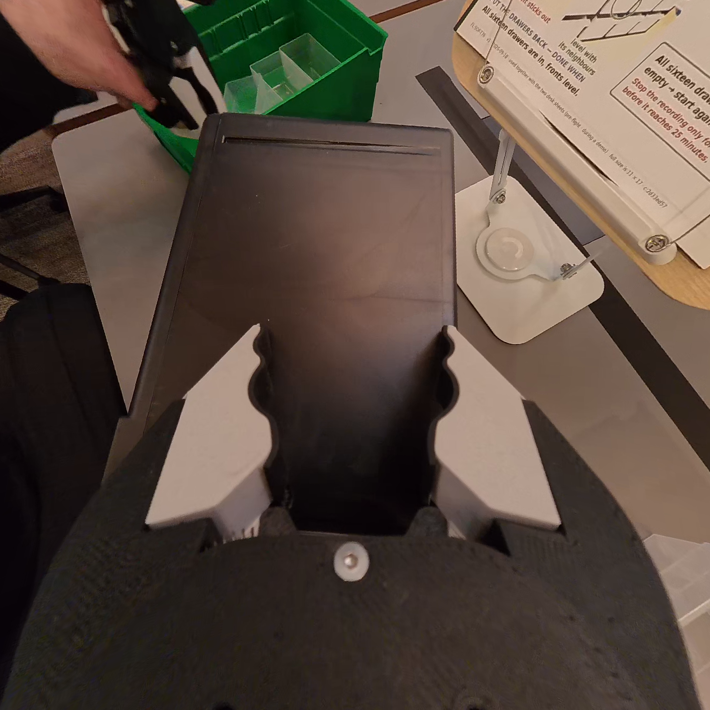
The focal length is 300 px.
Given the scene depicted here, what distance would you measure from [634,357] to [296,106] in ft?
1.69

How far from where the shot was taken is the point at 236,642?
1.61 inches

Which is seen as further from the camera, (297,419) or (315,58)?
(315,58)

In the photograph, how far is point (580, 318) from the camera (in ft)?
1.25

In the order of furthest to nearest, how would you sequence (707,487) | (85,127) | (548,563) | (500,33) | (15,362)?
(85,127) → (15,362) → (707,487) → (500,33) → (548,563)

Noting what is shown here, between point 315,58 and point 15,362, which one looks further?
point 315,58

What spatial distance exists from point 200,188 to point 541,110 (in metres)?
0.27

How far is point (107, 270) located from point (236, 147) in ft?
1.13

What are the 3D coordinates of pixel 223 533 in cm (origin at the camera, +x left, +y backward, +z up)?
(2.8, -6.3, -3.8)

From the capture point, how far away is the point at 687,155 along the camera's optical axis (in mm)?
201

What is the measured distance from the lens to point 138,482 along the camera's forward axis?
65mm

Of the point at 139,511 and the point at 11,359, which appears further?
the point at 11,359

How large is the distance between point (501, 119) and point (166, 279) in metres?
0.30

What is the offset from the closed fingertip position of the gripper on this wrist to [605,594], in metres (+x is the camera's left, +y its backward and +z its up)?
(-0.041, 0.103, -0.054)

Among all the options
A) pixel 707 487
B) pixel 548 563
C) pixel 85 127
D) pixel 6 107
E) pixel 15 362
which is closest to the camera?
pixel 548 563

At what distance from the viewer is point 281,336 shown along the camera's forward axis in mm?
149

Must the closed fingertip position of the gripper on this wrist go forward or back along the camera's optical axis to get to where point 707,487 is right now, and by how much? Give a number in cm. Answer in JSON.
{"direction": "forward", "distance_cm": 17.4}

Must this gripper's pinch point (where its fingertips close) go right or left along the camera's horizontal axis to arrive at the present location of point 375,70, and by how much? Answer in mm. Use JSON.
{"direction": "right", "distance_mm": 26}

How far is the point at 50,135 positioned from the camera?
0.47 metres

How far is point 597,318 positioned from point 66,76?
62.3 centimetres

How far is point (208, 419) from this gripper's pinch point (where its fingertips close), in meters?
0.09

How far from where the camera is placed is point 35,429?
1.150 feet

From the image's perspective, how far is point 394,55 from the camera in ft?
1.66

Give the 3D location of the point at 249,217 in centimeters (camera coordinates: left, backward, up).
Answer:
(6.0, -16.9, 7.8)

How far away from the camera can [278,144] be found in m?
0.18

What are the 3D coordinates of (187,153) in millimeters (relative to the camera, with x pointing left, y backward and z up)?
(219, -388, 263)

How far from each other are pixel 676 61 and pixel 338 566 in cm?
34.8
